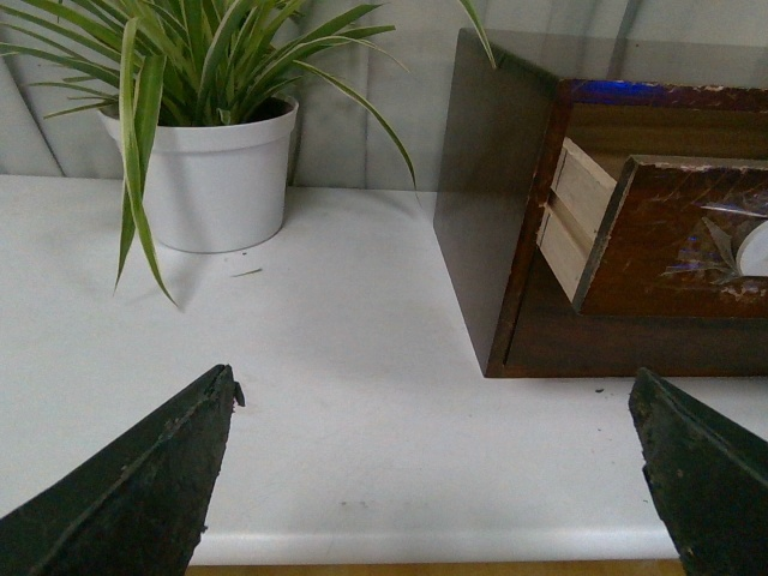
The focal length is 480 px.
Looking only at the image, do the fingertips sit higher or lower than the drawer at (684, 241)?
In the image, the fingertips appear lower than the drawer at (684, 241).

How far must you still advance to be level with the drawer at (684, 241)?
11.5 centimeters or so.

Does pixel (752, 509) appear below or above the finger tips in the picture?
Pixel (752, 509) appears below the finger tips in the picture.

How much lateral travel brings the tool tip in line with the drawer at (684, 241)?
Maybe 12.4 centimeters to the right.

